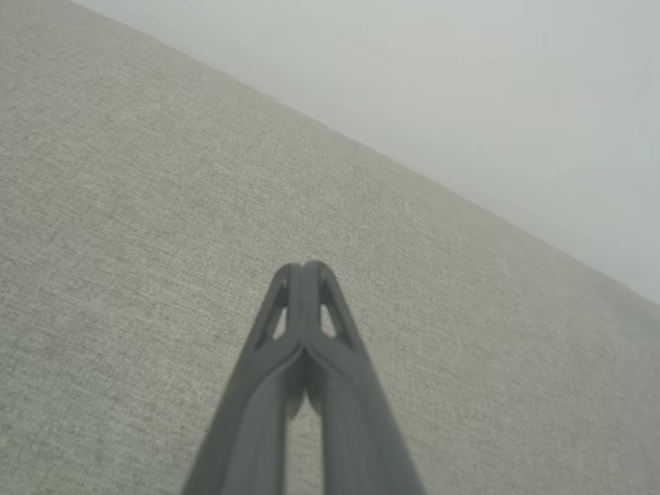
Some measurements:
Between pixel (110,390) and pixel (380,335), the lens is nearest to pixel (110,390).
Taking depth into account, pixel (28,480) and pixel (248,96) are 35.5 cm apart.
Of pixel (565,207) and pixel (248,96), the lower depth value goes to pixel (248,96).
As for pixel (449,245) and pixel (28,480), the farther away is pixel (449,245).
